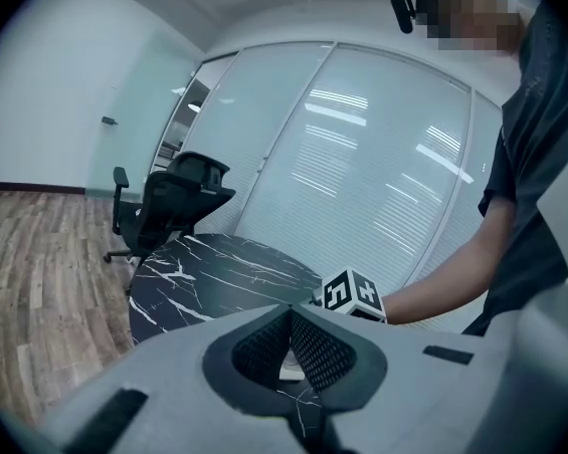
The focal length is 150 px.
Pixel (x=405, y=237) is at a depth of 65.1 cm.
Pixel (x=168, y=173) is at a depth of 51.4 cm.
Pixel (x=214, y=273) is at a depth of 43.0 cm.
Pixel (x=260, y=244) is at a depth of 81.5 cm.
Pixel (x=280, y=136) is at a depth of 91.9 cm.
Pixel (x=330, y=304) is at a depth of 18.5 cm.
